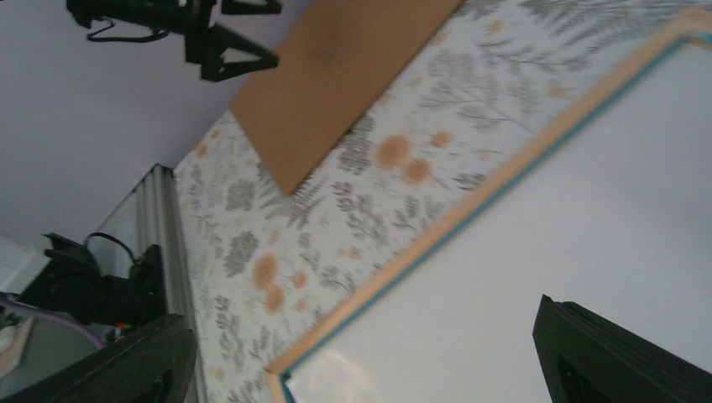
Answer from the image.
Which one is deeper in the image, the point at 184,254 or the point at 399,287?
=> point at 184,254
Which one is deeper in the image, the point at 259,304 or the point at 495,181?
=> point at 259,304
Which one is deeper in the image, the point at 161,139 or the point at 578,139?
=> point at 161,139
Work out how far the point at 178,19 is from the camera's viewpoint. Measure in cm.
=> 38.4
